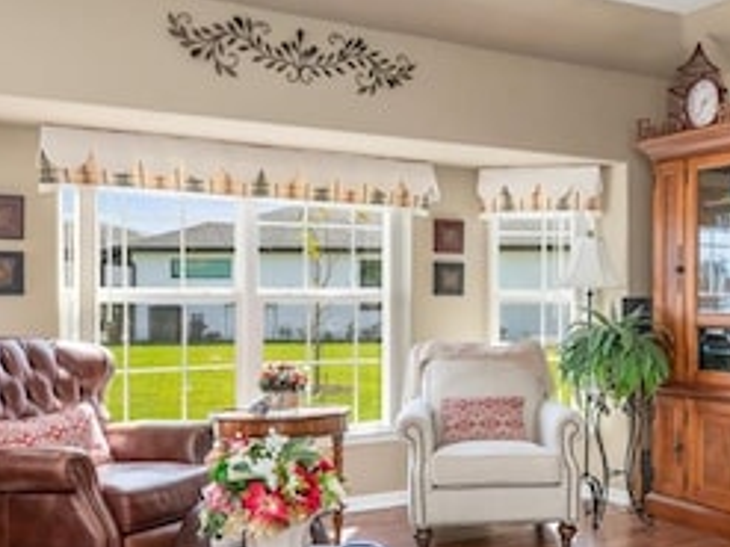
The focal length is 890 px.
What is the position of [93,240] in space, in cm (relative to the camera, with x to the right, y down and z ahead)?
(-142, -17, 510)

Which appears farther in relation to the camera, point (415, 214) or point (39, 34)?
point (415, 214)

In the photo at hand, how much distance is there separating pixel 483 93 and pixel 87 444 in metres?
2.70

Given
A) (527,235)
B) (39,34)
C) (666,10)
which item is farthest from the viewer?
(527,235)

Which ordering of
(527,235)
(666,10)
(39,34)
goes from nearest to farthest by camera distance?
(39,34)
(666,10)
(527,235)

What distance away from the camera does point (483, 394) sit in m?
4.86

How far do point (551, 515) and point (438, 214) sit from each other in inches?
86.7

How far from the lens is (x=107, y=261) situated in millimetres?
5177

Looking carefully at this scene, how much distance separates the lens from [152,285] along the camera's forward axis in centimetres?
529

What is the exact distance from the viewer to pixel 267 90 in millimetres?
4487

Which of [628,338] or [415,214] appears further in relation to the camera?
[415,214]

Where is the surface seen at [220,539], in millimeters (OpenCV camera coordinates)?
(-385, 744, 2561)

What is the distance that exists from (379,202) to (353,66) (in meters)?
1.06

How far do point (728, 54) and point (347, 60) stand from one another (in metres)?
2.27

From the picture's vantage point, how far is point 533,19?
15.4ft

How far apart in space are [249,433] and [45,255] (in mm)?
1455

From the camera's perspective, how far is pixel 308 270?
5.62 m

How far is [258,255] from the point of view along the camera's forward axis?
5522mm

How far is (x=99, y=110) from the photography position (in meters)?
4.35

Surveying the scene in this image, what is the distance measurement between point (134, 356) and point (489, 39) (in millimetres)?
2656

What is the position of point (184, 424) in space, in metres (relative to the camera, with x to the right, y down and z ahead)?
(-0.81, 0.71, 4.36)

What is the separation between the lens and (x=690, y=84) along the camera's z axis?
4967 millimetres

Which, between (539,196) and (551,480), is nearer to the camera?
(551,480)
